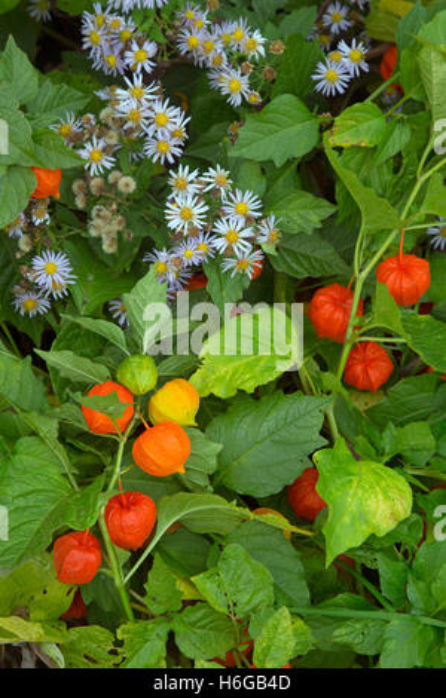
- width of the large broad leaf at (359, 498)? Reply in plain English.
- Width-wise, the large broad leaf at (359, 498) comes in at 3.0 inches.
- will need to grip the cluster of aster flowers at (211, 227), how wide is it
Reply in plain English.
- In reality, the cluster of aster flowers at (211, 227) is 4.3 inches wide.
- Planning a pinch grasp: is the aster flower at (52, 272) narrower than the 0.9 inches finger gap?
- No
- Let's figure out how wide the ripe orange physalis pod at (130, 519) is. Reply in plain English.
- Width-wise, the ripe orange physalis pod at (130, 519) comes in at 1.7 inches.
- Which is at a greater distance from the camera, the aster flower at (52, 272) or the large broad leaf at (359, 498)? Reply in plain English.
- Of the aster flower at (52, 272) and the large broad leaf at (359, 498), the one with the larger depth is the aster flower.
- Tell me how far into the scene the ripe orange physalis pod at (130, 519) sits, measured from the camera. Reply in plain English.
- The camera sees the ripe orange physalis pod at (130, 519) at a depth of 36.4 inches.
